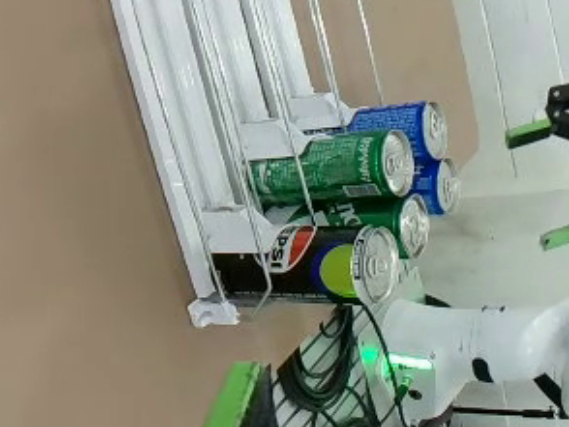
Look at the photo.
- point (500,279) depth value: 214 cm
- extra depth of point (331,2) over point (283,124): 16 cm
- point (153,70) depth value: 49 cm
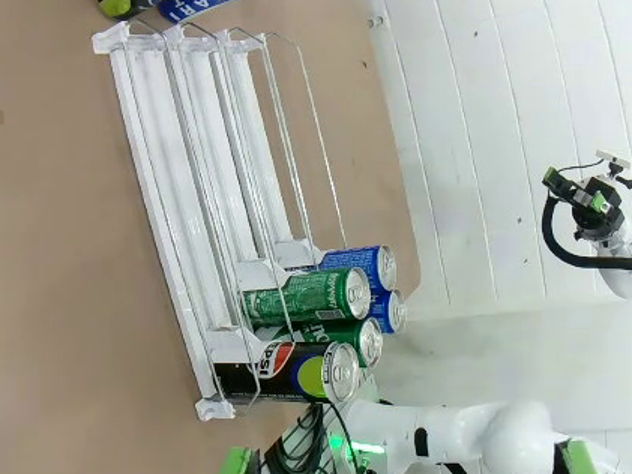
- point (538,281) depth value: 184 cm
- point (57,293) depth value: 39 cm
